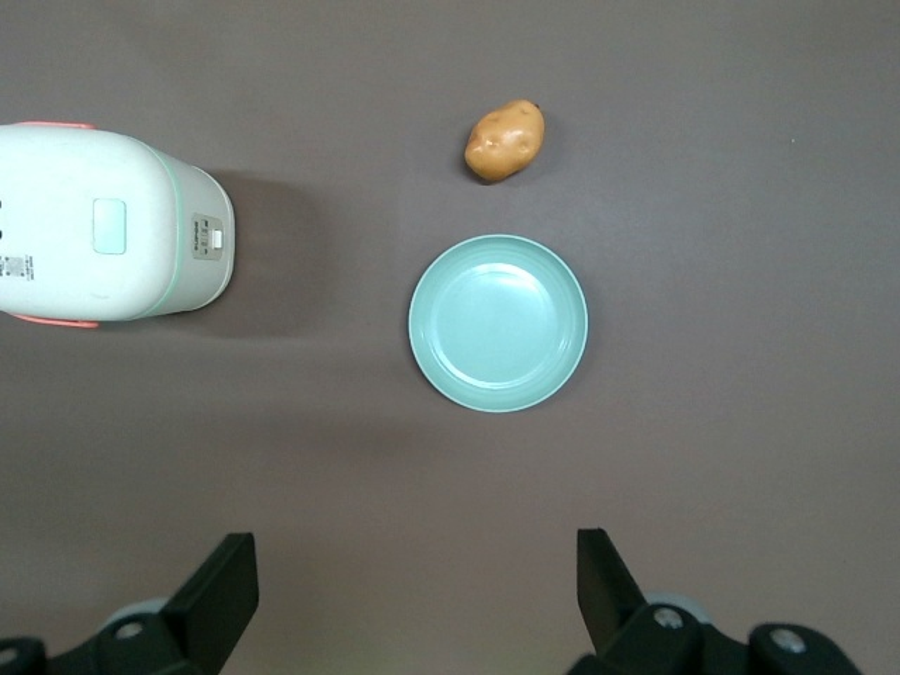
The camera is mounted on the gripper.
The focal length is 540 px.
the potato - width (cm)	9
